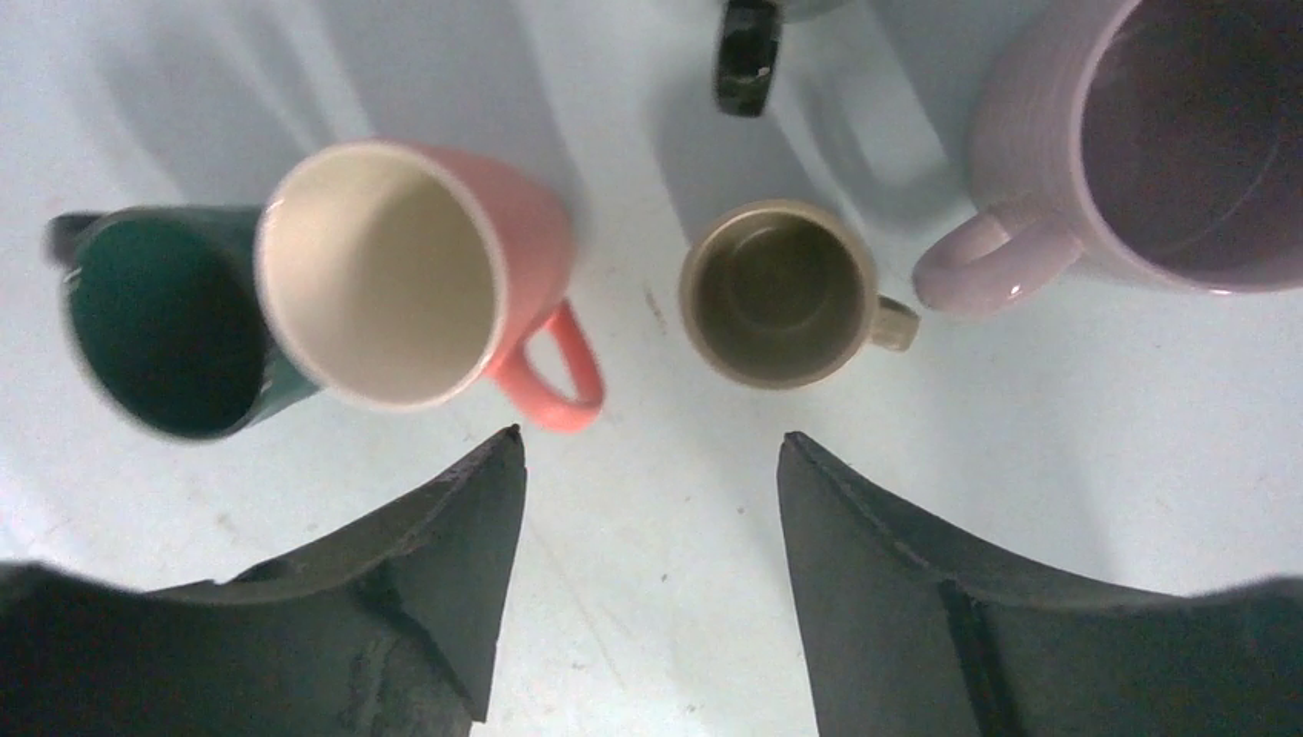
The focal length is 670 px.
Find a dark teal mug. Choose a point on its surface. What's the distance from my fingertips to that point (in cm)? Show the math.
Where the fingertips would meet: pixel (649, 444), depth ≈ 14.9 cm
Dark teal mug: pixel (183, 356), depth ≈ 27.9 cm
Ahead = object depth - fingertip depth = 27.9 - 14.9 = 13.0 cm
Right of the fingertips ≈ -20.0 cm
Down from the fingertips ≈ -2.2 cm
Straight-line distance = √(ahead² + right² + down²) = √(13.0² + (-20.0)² + (-2.2)²) = 24.0 cm
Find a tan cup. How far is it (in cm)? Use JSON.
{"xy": [784, 307], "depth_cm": 27.4}
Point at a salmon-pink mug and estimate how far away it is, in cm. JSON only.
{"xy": [414, 260], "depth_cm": 27.1}
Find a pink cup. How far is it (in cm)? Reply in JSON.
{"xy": [1137, 138], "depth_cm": 23.8}
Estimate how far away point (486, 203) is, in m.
0.191
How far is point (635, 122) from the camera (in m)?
0.273
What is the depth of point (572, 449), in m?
0.319
